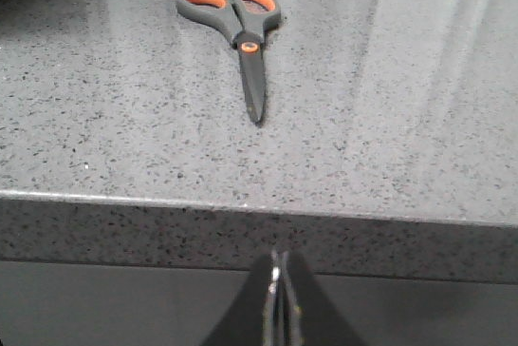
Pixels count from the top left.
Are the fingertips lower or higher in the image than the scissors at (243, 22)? In the image, the fingertips appear lower than the scissors at (243, 22).
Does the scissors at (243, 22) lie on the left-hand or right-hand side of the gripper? I'd say left.
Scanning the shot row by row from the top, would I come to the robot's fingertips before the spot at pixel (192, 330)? Yes.
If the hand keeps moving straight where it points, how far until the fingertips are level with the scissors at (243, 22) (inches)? It's 10.0 inches.
